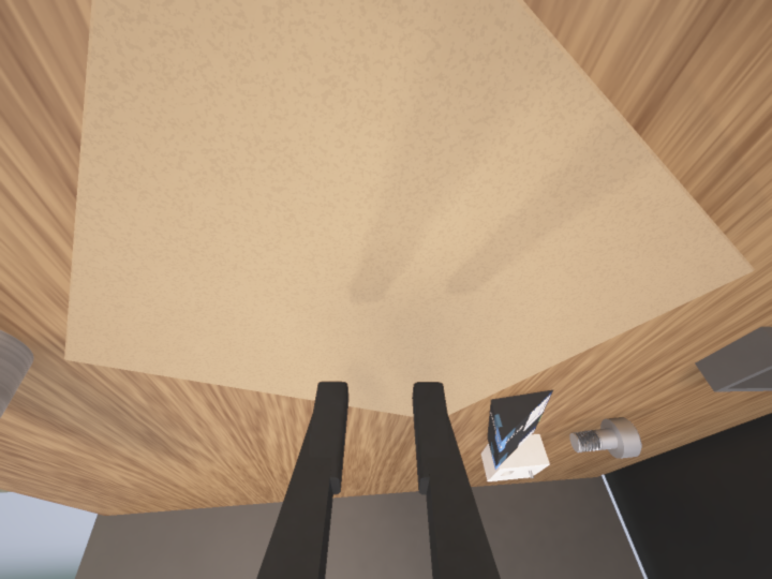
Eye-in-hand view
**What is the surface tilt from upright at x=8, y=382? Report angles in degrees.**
0

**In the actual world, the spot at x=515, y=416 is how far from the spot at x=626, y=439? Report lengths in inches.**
5.9

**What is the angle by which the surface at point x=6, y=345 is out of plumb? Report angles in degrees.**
0

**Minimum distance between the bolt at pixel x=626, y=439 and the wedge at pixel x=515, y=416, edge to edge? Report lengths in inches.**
1.3

